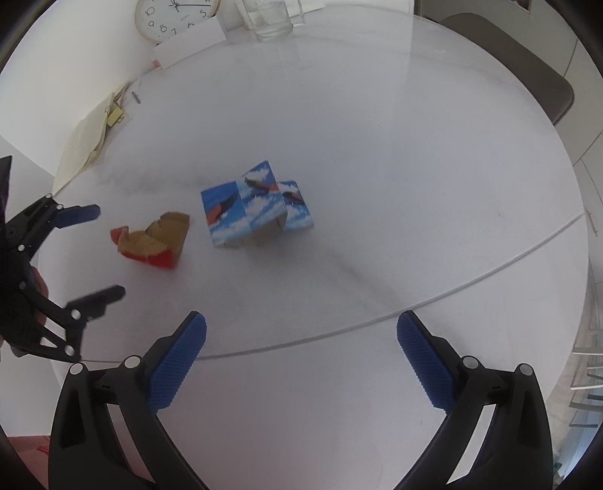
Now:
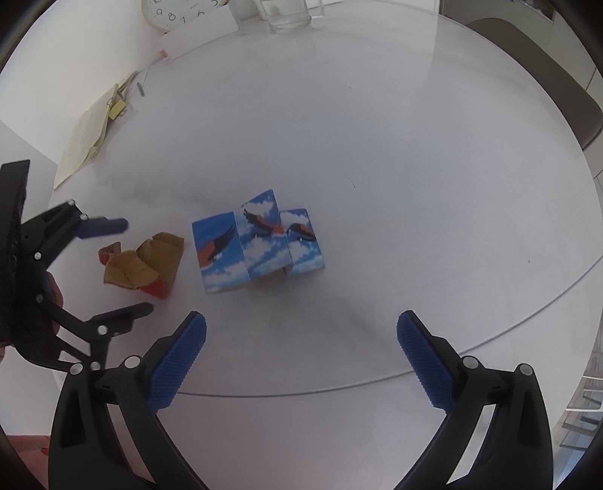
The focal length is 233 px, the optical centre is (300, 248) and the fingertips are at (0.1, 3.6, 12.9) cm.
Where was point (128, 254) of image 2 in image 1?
[137, 234]
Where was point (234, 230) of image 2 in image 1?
[237, 194]
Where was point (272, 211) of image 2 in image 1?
[268, 176]
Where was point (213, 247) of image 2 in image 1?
[220, 208]
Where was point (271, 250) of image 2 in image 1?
[269, 204]
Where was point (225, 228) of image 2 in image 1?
[229, 193]
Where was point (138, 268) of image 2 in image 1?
[147, 243]
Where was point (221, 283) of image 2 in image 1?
[227, 236]
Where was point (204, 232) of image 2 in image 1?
[211, 197]
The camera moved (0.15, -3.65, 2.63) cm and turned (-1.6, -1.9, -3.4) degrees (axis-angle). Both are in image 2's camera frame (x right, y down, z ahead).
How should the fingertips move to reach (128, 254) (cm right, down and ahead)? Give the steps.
Same point in image 1: (137, 234)
Lens distortion: too large to triangulate
Depth: about 15.8 cm
Right of the camera: about -14.6 cm
Down from the camera: about 0.6 cm
Offset = (right, down, depth) - fingertips = (-14.6, 0.6, 15.8) - (0.1, 3.6, 12.9) = (-14.7, -3.0, 2.9) cm
Would the fingertips close on that exact spot? no
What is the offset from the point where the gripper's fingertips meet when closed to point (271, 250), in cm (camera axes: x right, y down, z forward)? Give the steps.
Same point in image 1: (269, 204)
Lens distortion: small
With the camera's turn undone = (269, 204) rotated by (1.6, 1.9, 3.4) degrees = (280, 196)
Parallax in y = 196 - 250 = -54 px
Pixels from centre = 196 - 248 = -52 px
Depth = (focal length * move down - pixels from centre * move ahead) / parallax = (233 * (-3.65) - (-52) * 2.63) / (-54) = (-850.45 - (-136.76)) / (-54) = -713.69 / (-54) = 13.2 cm
Right of the camera = (x - centre x) * depth / focal length = (271 - 300) * 13.2 / 233 = -1.6 cm
Down from the camera = (y - centre y) * depth / focal length = (250 - 248) * 13.2 / 233 = 0.1 cm
Offset = (right, down, depth) - fingertips = (-1.6, 0.1, 13.2) - (0.1, 3.6, 12.9) = (-1.7, -3.5, 0.3) cm
Would the fingertips close on that exact spot? no
